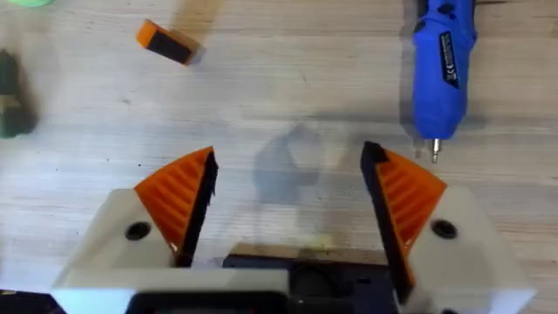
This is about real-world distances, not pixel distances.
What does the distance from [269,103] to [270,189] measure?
9.8 cm

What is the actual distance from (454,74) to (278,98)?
6.96 inches

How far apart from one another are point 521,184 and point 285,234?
25.9cm

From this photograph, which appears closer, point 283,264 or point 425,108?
point 425,108

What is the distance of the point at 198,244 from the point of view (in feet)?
1.223

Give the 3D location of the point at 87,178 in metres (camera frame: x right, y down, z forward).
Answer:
(-0.234, 0.031, 0.383)

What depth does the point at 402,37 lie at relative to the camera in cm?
34.8

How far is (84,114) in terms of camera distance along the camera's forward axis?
382 mm

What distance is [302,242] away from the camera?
361 mm

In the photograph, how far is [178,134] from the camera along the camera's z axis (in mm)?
372

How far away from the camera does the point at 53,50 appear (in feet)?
1.262

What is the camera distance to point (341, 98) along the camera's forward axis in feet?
1.164

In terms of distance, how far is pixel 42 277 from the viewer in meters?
0.391

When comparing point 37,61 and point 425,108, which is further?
point 37,61

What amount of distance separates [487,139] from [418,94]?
0.100m

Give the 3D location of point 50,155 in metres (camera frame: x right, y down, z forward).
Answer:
(-0.282, 0.004, 0.387)

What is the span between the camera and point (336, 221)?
1.171 feet

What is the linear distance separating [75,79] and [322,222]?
33.8 centimetres

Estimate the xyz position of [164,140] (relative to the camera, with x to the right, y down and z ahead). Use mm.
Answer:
(-139, -13, 374)

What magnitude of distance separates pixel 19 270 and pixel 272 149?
13.70 inches
